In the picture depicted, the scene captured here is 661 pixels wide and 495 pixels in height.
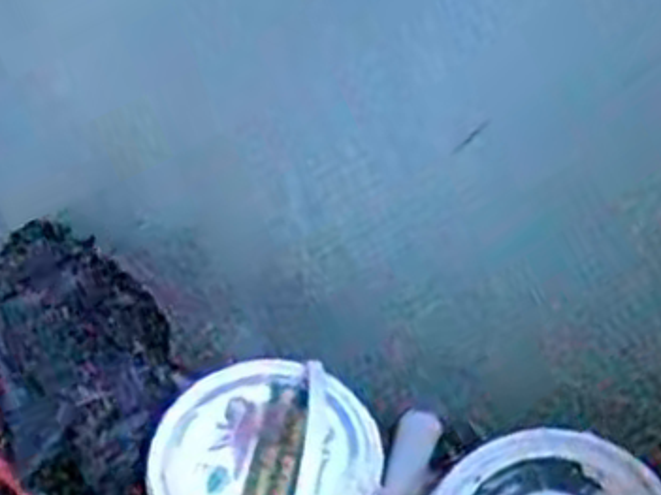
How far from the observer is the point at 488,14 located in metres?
0.97

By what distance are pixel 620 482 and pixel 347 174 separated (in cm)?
35.6

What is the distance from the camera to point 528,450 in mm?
928

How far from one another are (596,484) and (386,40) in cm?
38.9

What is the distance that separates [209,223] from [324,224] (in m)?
0.12

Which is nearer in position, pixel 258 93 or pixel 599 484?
pixel 599 484

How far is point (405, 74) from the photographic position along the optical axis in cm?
101.5

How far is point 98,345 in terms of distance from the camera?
115.9cm

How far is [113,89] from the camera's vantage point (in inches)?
48.86

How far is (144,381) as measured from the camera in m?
1.14

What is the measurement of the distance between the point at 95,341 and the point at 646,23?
576mm

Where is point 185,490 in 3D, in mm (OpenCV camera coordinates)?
(-115, 193, 960)

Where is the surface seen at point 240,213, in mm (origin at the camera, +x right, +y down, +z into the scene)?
(-84, -31, 1136)

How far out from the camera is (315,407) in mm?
957

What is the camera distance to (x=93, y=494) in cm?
109.4

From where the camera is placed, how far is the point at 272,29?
1048 mm

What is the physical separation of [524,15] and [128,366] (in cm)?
48.6

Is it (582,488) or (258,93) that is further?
(258,93)

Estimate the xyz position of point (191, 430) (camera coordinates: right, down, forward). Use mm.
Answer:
(-111, 146, 969)

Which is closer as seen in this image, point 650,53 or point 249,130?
point 650,53

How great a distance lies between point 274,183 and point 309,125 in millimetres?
68

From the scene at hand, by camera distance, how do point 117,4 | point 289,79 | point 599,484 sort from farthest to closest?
point 117,4, point 289,79, point 599,484

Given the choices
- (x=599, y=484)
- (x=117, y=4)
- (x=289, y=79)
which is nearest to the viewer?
(x=599, y=484)
